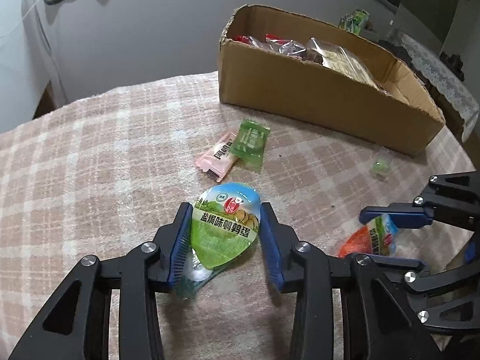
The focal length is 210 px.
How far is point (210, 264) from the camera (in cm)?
10.2
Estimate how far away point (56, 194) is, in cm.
11.9
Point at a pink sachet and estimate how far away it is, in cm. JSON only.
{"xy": [217, 157], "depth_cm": 14.7}
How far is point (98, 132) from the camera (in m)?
0.157
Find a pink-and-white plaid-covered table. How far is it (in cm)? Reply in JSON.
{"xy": [79, 167], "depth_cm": 13.5}
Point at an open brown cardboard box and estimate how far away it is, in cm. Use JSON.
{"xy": [313, 99], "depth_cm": 15.8}
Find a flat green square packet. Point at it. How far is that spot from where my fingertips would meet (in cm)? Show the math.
Where the fingertips would meet: pixel (225, 208), depth: about 13.1 cm
Flat green square packet: pixel (250, 141), depth: about 15.5 cm
Forward = object depth - fingertip depth = 15.5 - 13.1 = 2.4 cm
Right of the fingertips: about 1.8 cm
Down from the fingertips: about -4.5 cm
Distance = sqrt(forward^2 + right^2 + down^2) = sqrt(2.4^2 + 1.8^2 + (-4.5)^2) = 5.4 cm
